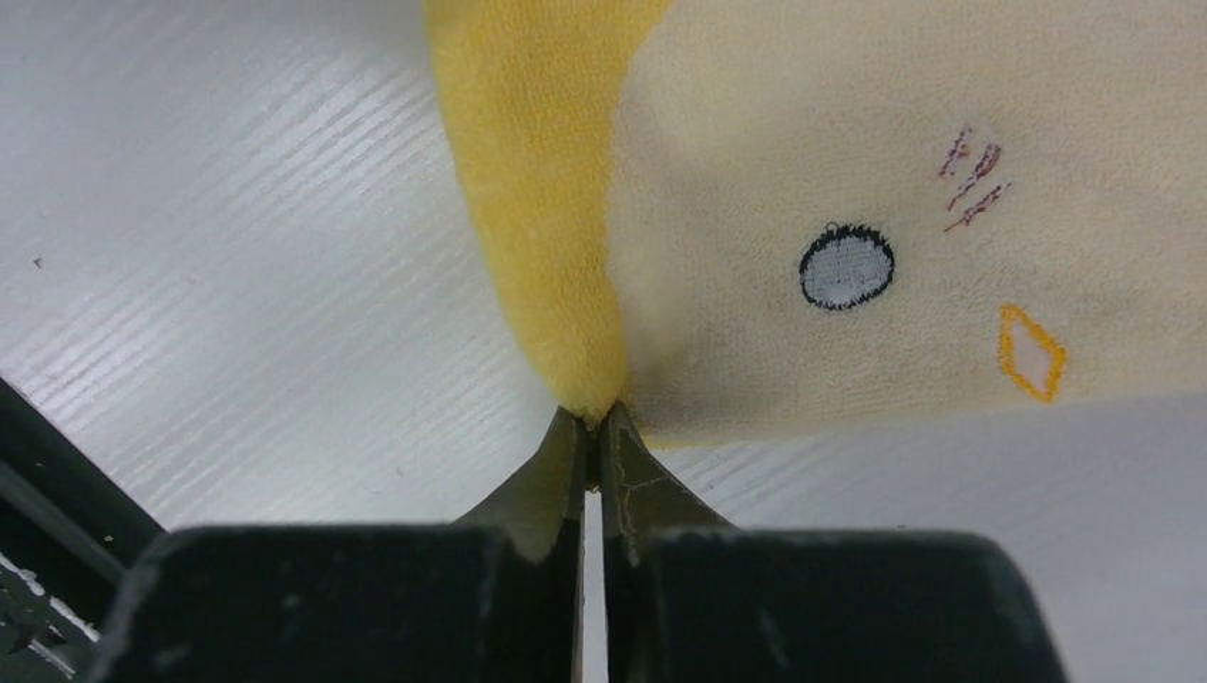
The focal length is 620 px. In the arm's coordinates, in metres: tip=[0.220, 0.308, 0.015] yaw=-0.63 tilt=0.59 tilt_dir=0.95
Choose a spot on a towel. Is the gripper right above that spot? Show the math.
Towel: at (840, 209)
Going straight down, the gripper lands at: (594, 401)
Gap right in the image: about 0.052 m
Gap up in the image: about 0.049 m
Image right, in the arm's axes = (cos(yaw), sin(yaw)) = (cos(-0.63), sin(-0.63)) = (0.808, -0.589)
Image up, in the arm's axes = (-sin(yaw), cos(yaw)) = (0.589, 0.808)
Move = gap right * image right + gap up * image up = 0.052 * (0.808, -0.589) + 0.049 * (0.589, 0.808) = (0.071, 0.009) m
New position = tip + move = (0.220, 0.308) + (0.071, 0.009) = (0.291, 0.317) m
Length of the move = sqrt(0.071^2 + 0.009^2) = 0.072 m
Lined up (within 0.02 m)? 0.072 >= 0.02, so no
